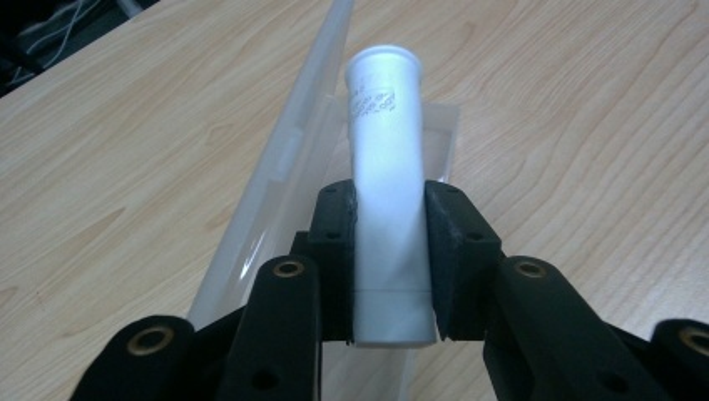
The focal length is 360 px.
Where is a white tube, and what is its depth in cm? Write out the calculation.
Pixel: (385, 201)
Edges: (356, 197), (423, 195)
Span in pixels = √((423 - 356)² + (197 - 195)²) = 67 px
Actual span ≈ 1.8 cm
Depth = focal length × actual span / span in pixels = 360 × 1.8 / 67 = 9.7 cm
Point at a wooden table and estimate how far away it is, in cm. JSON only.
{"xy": [126, 167], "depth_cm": 23.9}
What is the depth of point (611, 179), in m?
0.175
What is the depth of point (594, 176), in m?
0.177
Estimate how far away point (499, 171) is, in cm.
18.8
